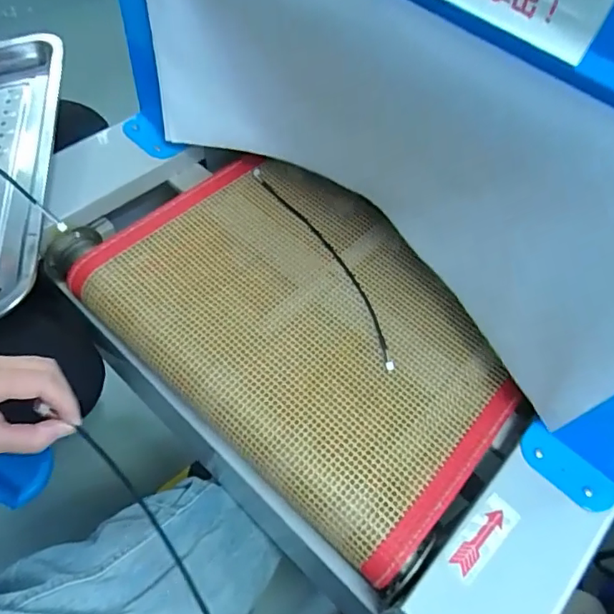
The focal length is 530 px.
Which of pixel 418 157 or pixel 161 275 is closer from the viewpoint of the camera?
pixel 418 157

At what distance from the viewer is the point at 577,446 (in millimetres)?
432

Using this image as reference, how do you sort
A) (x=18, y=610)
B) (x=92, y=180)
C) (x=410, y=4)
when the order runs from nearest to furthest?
1. (x=410, y=4)
2. (x=18, y=610)
3. (x=92, y=180)

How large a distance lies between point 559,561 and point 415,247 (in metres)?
0.280

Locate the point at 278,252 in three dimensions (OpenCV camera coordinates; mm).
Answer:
(-29, -55, 538)

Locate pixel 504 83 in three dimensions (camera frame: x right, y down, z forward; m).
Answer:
(0.114, -0.130, 0.309)

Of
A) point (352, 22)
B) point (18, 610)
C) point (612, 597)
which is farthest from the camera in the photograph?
point (612, 597)

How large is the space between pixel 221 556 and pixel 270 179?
395 millimetres

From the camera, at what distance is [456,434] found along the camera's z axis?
0.448 metres

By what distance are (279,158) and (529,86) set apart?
29.9cm

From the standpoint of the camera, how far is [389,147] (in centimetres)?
45.0

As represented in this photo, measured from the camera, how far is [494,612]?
36.7cm

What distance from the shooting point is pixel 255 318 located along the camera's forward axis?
1.640ft

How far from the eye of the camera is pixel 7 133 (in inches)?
22.79

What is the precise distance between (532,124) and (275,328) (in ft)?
0.900

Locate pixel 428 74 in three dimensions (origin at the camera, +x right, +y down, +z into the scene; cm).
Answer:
(8.1, -15.5, 35.5)

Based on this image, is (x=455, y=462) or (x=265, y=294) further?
(x=265, y=294)

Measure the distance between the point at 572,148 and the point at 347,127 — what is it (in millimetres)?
209

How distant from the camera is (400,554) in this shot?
1.291 feet

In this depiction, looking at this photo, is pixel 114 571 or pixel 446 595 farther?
pixel 114 571

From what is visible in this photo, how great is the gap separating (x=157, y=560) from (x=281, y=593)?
1.387 ft

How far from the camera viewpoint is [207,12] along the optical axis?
0.445m

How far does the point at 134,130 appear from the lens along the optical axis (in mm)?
594
